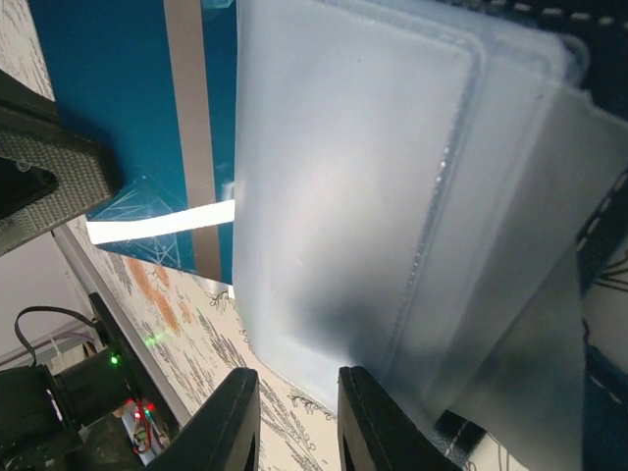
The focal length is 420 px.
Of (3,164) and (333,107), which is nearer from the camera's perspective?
(333,107)

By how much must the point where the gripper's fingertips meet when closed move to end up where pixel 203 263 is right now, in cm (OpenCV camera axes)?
(-3.1, -2.6, 2.9)

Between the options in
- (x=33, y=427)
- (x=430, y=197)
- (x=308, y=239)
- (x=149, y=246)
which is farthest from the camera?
(x=33, y=427)

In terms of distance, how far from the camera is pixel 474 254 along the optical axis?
66 millimetres

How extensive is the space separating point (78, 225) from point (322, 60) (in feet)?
1.36

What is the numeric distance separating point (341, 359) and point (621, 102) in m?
0.07

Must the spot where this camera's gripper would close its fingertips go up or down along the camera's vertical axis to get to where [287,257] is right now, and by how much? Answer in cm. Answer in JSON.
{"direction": "up", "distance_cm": 3.0}

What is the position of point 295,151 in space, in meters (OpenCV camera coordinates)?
(-0.004, -0.016, 0.082)

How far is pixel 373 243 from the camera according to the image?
79mm

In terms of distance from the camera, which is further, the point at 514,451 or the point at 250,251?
the point at 250,251

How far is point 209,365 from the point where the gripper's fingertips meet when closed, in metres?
0.15

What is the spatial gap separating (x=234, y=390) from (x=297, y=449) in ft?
0.36

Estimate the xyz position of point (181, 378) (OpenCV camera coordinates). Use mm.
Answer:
(-97, 104, 302)

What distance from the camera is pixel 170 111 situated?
100 mm

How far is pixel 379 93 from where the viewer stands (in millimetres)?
67

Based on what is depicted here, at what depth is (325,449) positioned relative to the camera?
0.15 meters

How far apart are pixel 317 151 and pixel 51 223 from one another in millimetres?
90

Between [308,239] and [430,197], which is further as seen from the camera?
[308,239]

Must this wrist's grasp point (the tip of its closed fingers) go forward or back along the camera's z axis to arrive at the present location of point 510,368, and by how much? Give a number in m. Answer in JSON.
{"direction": "back", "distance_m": 0.024}

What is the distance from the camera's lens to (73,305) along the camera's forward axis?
730 millimetres

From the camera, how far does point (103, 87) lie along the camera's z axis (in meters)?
0.10

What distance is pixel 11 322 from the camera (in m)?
0.66

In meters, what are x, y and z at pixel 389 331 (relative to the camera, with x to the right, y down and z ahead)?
(0.015, 0.019, 0.085)

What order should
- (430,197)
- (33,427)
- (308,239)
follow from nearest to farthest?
(430,197) → (308,239) → (33,427)

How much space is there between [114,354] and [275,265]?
0.40 meters

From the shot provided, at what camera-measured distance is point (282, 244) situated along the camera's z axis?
9.5 cm

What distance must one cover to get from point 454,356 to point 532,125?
0.143 feet
